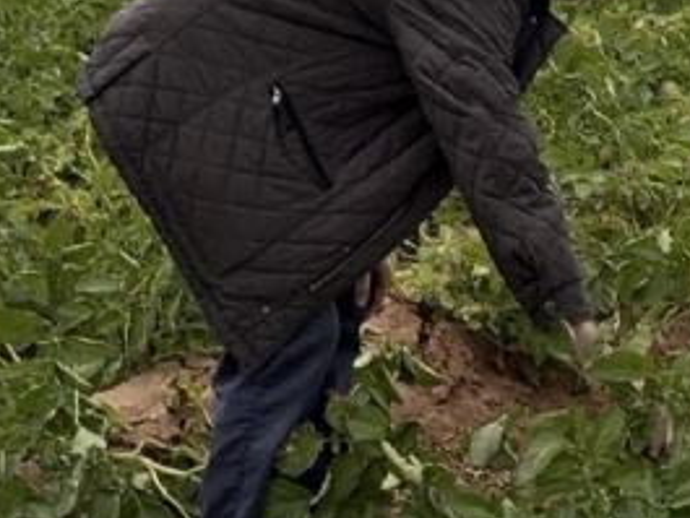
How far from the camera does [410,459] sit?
315 centimetres

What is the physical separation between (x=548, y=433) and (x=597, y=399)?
118 centimetres

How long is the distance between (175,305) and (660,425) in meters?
1.31

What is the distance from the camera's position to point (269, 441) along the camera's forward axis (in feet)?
9.93

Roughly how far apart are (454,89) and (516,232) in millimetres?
243

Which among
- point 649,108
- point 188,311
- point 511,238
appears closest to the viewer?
point 511,238

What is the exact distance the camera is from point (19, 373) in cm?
340

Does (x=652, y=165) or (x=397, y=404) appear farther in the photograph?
(x=652, y=165)

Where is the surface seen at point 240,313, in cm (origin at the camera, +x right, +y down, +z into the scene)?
(-16, 9, 296)

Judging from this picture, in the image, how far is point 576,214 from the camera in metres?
4.45

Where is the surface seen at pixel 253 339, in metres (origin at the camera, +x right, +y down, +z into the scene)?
(-0.14, 0.13, 2.96)

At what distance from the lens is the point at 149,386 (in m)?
3.91

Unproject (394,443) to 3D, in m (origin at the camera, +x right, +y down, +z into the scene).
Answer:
(0.08, 0.31, 3.16)

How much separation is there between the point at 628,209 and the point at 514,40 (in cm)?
164

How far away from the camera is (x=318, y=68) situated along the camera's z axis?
2.89 metres

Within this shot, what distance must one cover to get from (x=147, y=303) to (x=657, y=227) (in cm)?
113

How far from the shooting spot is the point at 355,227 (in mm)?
2930

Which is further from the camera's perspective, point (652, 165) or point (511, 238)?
point (652, 165)

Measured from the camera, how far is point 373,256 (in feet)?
9.76

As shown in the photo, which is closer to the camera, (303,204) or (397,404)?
(303,204)

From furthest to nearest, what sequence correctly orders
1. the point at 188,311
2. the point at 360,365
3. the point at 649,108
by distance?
the point at 649,108, the point at 188,311, the point at 360,365

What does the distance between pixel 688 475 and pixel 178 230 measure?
0.89m

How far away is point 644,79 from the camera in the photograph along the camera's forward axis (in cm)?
563
